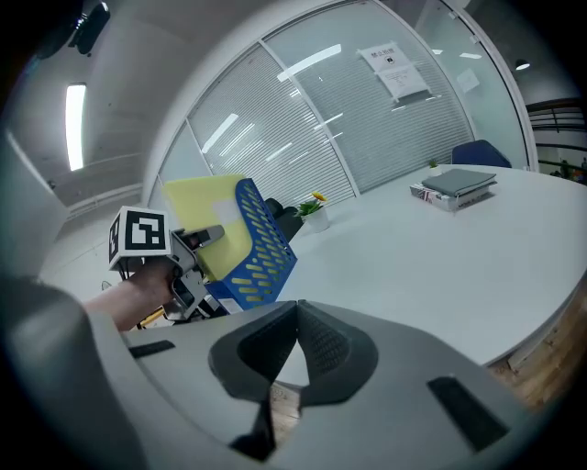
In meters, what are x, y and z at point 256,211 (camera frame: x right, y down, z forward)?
(-0.112, -0.061, 0.366)

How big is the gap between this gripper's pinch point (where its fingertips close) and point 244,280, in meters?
0.182

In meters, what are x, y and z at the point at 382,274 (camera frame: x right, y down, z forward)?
(0.152, 0.072, 0.222)

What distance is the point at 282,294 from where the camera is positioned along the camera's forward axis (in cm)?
31.7

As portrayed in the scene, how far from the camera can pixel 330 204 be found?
0.993 m

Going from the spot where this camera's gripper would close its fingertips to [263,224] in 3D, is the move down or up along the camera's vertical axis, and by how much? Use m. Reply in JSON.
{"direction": "up", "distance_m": 0.079}

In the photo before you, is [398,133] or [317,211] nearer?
[317,211]

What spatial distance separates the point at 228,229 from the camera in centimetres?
27.6

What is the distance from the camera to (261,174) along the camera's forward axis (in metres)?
1.059

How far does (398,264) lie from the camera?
0.217 metres

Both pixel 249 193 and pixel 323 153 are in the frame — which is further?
pixel 323 153

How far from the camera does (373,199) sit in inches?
25.06

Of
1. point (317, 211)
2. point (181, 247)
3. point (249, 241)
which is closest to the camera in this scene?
point (181, 247)

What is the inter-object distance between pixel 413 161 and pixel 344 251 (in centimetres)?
90.3

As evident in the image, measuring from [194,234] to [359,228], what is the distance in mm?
448

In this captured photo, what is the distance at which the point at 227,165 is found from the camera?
3.648 ft

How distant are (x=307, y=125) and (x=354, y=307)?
1068mm

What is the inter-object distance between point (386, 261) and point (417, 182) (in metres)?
0.582

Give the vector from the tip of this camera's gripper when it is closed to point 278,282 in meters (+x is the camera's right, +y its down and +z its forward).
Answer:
(-0.041, 0.069, 0.231)

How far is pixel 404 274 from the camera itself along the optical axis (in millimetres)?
191

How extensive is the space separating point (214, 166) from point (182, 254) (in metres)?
1.374

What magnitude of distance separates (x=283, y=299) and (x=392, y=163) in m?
1.013

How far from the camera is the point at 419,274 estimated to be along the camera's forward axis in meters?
0.173

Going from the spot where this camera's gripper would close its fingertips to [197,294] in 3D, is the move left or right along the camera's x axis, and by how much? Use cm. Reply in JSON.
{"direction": "left", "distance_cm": 14.3}

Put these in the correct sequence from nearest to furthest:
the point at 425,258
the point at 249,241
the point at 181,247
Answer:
the point at 181,247, the point at 425,258, the point at 249,241

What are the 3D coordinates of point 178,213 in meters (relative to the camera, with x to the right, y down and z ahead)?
(-0.215, -0.037, 0.204)

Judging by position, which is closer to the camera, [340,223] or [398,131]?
[340,223]
